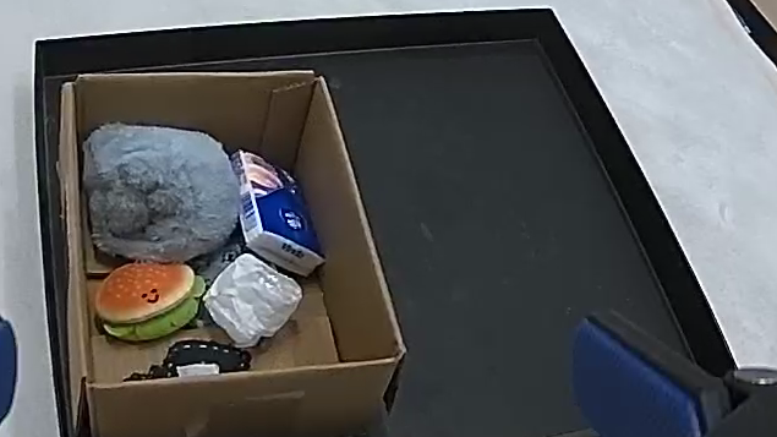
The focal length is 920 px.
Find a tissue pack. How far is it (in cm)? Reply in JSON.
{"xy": [284, 218], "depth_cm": 53.3}
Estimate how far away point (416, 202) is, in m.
0.619
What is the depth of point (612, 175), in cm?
65.6
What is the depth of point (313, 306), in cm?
53.5
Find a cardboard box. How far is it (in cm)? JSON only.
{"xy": [364, 258], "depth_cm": 47.5}
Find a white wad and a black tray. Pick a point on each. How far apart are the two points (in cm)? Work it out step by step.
White wad: at (253, 298), depth ≈ 48.9 cm
Black tray: at (504, 222), depth ≈ 61.8 cm
Offset in the image plane ≈ 16.8 cm
Depth offset = 61.8 − 48.9 = 12.9 cm
Total distance = √(offset in the image plane² + depth offset²) = √(16.8² + 12.9²) = 21.2 cm
